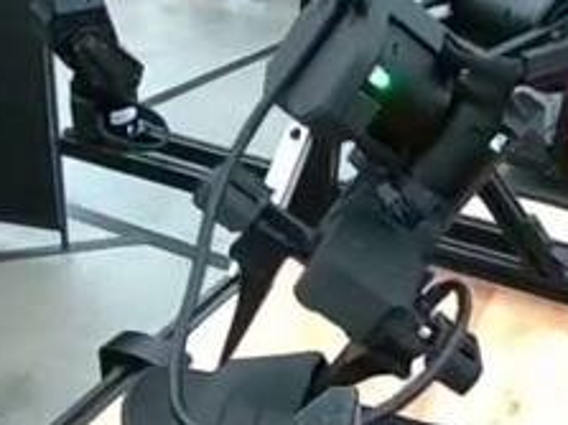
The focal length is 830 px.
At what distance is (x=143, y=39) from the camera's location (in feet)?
13.051

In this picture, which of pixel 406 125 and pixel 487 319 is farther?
pixel 487 319

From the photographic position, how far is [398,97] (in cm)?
38.0

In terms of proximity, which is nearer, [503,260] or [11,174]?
[503,260]

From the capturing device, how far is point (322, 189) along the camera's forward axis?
753 mm

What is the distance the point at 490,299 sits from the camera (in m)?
0.673

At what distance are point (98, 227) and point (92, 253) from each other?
14.4 cm

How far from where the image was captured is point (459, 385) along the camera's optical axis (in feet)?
1.413

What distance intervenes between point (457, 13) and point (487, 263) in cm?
35.3

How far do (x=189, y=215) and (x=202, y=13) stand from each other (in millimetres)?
2163

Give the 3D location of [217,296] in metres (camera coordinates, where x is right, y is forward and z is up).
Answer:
(-0.050, 0.666, -0.067)

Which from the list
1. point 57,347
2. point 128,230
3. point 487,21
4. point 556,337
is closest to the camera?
point 487,21

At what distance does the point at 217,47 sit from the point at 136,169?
3.168 meters

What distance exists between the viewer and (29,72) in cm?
217.9

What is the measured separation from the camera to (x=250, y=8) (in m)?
4.557

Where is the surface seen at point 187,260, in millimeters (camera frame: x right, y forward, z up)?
(-255, 2305, -135)

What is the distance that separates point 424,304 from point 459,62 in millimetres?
124

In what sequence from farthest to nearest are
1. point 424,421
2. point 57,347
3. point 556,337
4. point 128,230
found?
1. point 128,230
2. point 57,347
3. point 556,337
4. point 424,421

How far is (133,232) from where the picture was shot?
2.411 meters

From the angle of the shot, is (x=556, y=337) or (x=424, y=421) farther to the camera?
(x=556, y=337)

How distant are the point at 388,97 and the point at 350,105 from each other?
2.1 centimetres

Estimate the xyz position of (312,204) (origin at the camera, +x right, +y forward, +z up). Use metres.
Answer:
(0.028, 0.754, 0.006)

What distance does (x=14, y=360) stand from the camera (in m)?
1.899
